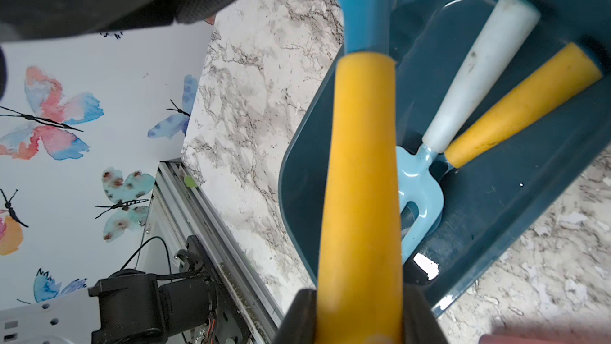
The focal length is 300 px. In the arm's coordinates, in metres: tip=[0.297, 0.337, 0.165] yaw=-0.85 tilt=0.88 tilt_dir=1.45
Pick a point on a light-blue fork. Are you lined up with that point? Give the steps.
Light-blue fork: at (421, 190)
Going straight down, the gripper lands at: (465, 258)
Gap right in the picture: about -0.045 m
Gap up in the picture: about 0.033 m
Picture right, in the arm's axes = (cos(yaw), sin(yaw)) = (cos(-0.85), sin(-0.85)) = (0.660, -0.751)
Picture up, in the arm's axes = (-sin(yaw), cos(yaw)) = (0.751, 0.660)
Move = gap right * picture right + gap up * picture up = -0.045 * (0.660, -0.751) + 0.033 * (0.751, 0.660) = (-0.005, 0.056) m
New position = tip + move = (0.297, 0.337) + (-0.005, 0.056) = (0.292, 0.393) m
Distance to move = sqrt((-0.005)^2 + 0.056^2) = 0.056 m
Lined up (within 0.02 m)? 0.056 >= 0.02, so no
